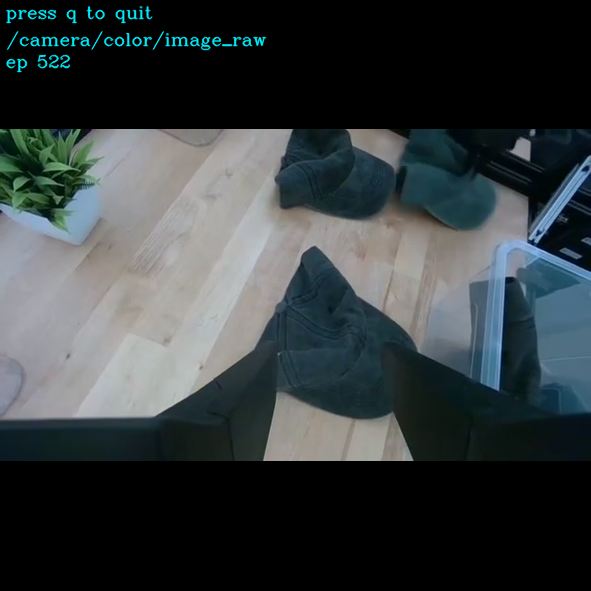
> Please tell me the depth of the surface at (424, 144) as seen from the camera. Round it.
About 20 inches.
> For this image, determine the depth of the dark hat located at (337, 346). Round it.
About 13 inches.
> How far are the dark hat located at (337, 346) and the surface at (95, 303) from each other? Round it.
About 11 inches.
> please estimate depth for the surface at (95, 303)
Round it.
About 13 inches.
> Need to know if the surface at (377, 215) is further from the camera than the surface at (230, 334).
Yep.
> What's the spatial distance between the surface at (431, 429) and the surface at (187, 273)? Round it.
About 14 inches.
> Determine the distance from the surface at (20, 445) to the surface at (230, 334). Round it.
About 13 inches.
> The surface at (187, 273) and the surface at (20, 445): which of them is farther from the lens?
The surface at (187, 273).
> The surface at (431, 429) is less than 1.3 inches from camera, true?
Nope.
